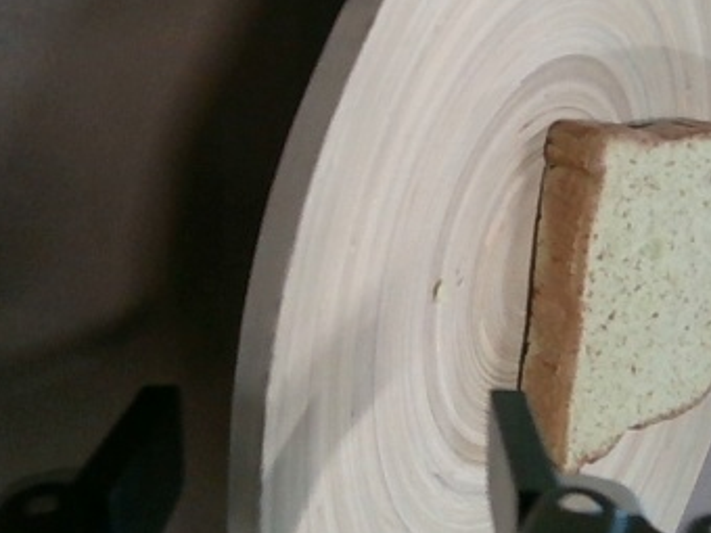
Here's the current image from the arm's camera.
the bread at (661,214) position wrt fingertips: Right by 104 mm, up by 31 mm, forward by 112 mm.
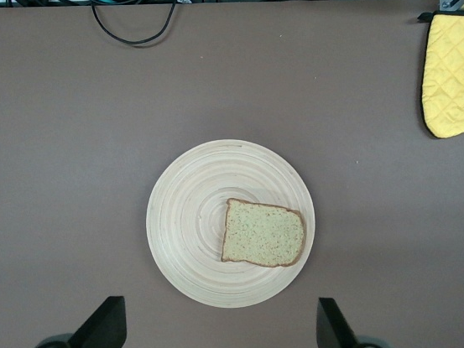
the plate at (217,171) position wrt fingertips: Left by 35 mm, up by 65 mm, forward by 444 mm.
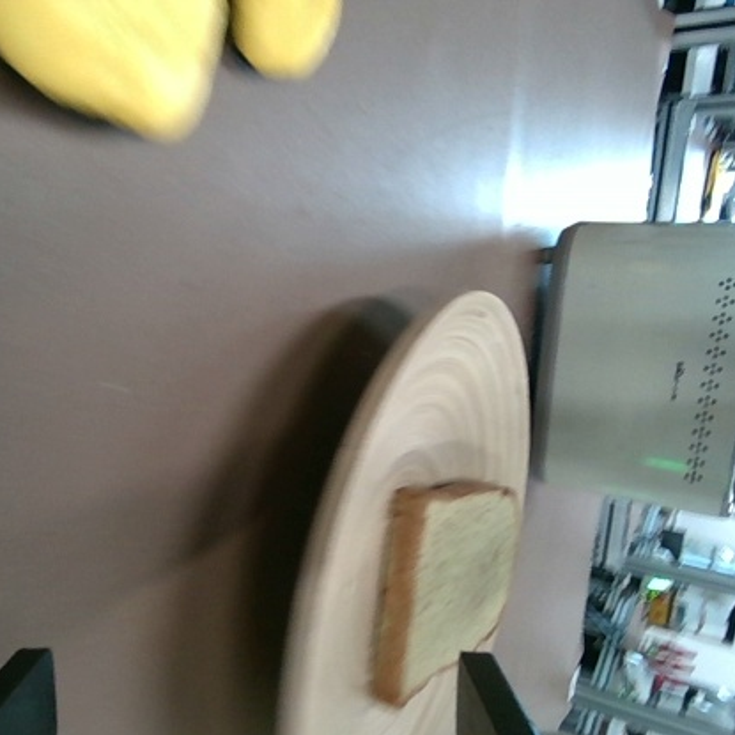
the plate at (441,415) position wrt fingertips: Right by 80 mm, up by 55 mm, forward by 182 mm.
